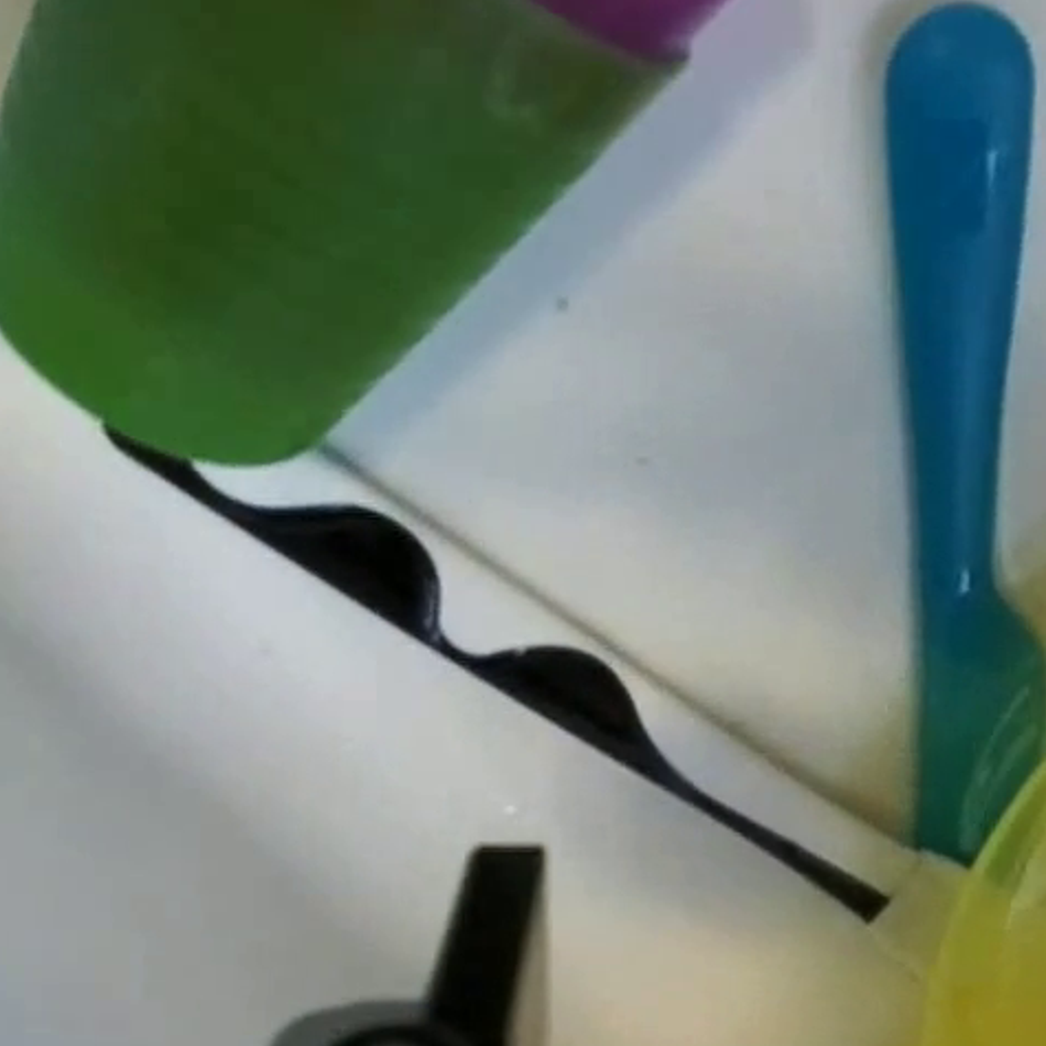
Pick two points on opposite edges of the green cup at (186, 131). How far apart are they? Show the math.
Real size ≈ 6.5 cm
Edge pixels: (22, 41), (468, 288)
Size in the image = √((468 − 22)² + (288 − 41)²) = 510 px
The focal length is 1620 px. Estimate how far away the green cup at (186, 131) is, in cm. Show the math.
Depth = focal length × real size / size in the image = 1620 × 6.5 / 510 = 20.6 cm
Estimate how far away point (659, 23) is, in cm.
19.9
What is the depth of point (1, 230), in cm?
21.8
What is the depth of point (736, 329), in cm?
26.9
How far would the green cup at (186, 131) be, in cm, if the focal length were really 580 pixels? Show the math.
Depth = focal length × real size / size in the image = 580 × 6.5 / 510 = 7.4 cm
